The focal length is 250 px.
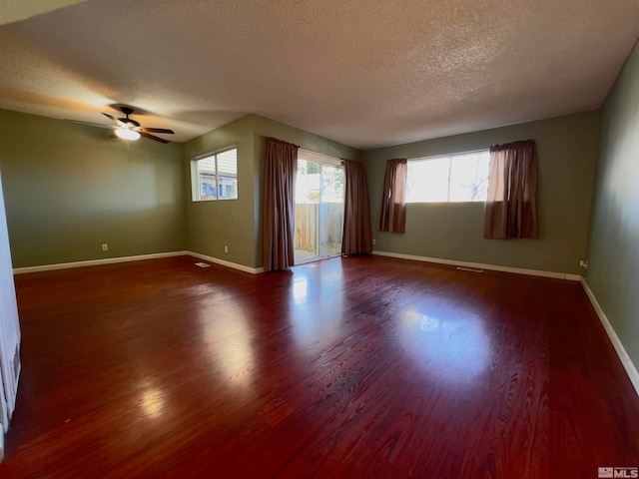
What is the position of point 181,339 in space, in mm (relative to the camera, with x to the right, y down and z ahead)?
(-1112, 807, 2037)

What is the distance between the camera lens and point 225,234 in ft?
15.5

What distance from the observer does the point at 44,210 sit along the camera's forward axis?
4137 mm

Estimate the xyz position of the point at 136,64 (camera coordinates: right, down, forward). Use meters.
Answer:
(-1.81, -1.73, 2.51)

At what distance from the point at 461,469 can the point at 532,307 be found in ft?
8.11

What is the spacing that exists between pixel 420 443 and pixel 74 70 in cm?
430

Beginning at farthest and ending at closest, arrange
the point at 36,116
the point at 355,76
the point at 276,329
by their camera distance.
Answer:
the point at 36,116 → the point at 355,76 → the point at 276,329

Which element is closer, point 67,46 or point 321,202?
point 67,46

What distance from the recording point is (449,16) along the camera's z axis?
1.87m

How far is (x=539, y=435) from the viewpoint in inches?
46.2

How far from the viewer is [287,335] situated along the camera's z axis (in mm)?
2119

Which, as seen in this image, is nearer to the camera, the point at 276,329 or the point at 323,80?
the point at 276,329

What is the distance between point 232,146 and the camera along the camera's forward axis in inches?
173

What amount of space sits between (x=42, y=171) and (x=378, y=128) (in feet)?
18.3

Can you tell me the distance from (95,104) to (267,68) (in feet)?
8.89

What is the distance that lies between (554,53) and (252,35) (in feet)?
8.80

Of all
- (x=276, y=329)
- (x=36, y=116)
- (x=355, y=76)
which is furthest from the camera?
(x=36, y=116)

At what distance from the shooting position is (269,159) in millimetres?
4094

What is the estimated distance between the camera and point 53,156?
4.16m

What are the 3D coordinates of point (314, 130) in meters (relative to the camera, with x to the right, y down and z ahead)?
(-0.10, -2.02, 4.68)

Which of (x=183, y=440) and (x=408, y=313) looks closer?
(x=183, y=440)

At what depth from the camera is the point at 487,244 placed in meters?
4.59

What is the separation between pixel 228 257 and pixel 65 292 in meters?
2.16
